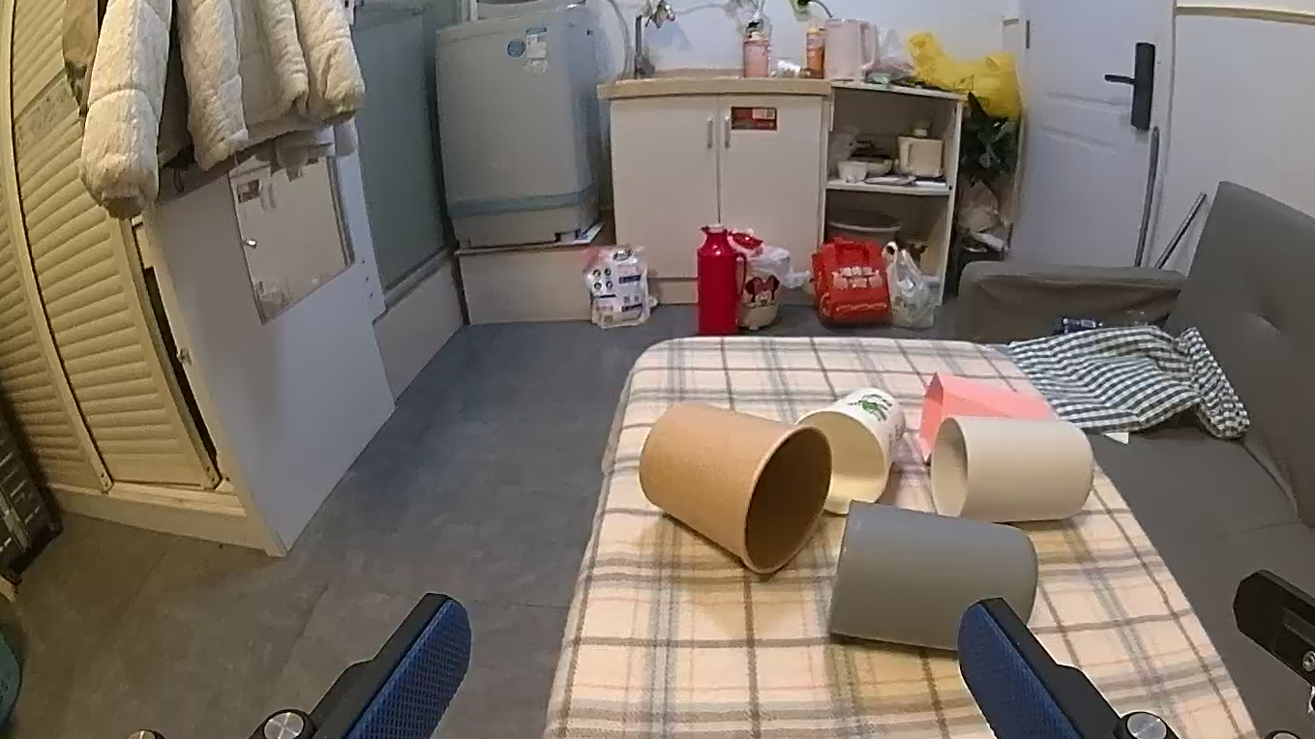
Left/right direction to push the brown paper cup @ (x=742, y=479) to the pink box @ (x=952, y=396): right.
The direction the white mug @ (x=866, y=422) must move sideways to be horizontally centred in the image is left.
